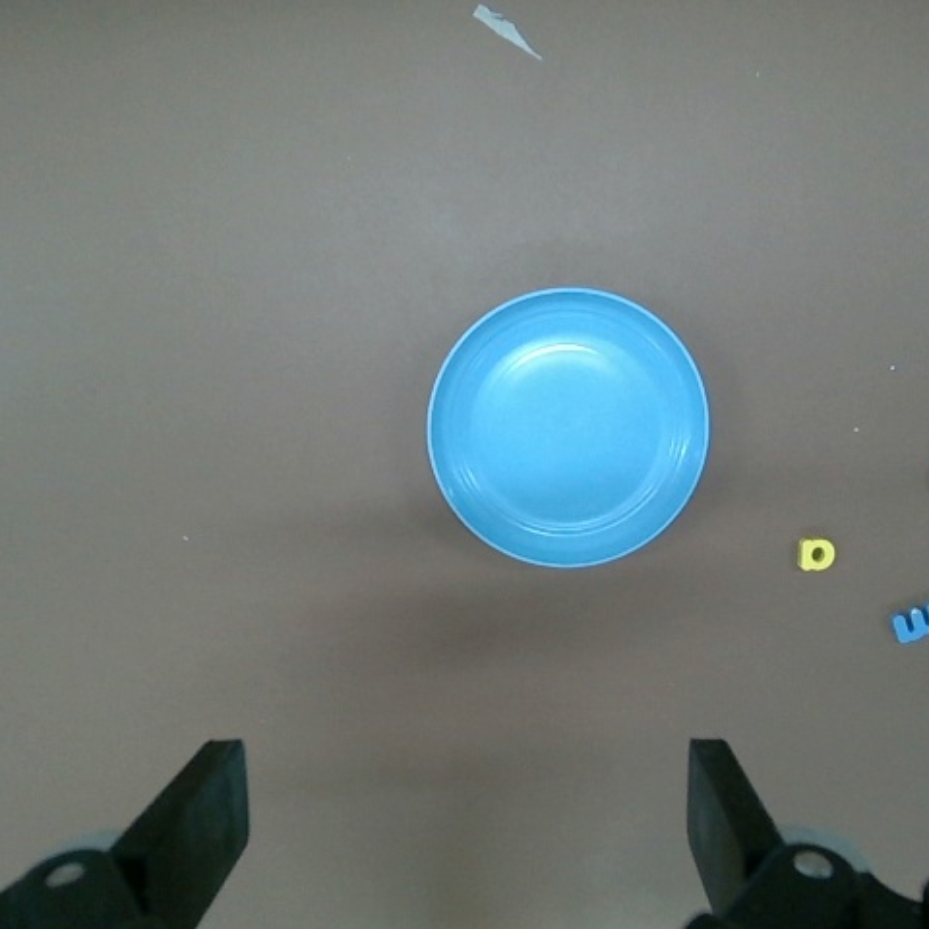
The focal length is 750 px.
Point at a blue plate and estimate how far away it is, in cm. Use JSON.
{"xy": [569, 411], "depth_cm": 54.1}
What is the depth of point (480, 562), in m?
0.567
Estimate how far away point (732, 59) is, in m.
0.506
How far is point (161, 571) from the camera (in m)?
0.567
